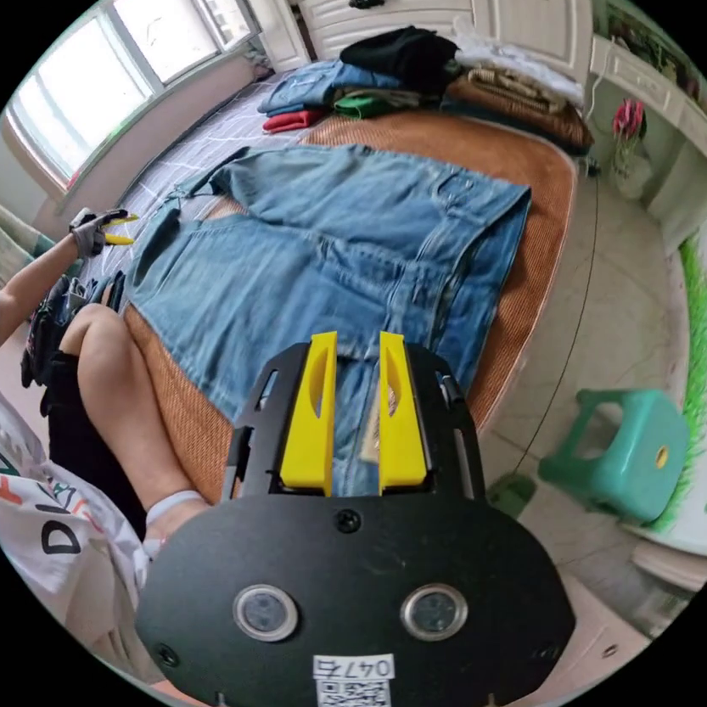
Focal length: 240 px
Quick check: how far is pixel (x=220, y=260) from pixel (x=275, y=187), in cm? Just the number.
19.0

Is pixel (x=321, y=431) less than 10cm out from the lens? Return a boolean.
true

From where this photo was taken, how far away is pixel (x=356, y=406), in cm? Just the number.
24.9

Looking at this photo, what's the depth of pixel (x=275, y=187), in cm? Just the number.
41.0

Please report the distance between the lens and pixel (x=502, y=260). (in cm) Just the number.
25.7

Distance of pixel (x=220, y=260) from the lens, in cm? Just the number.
39.1

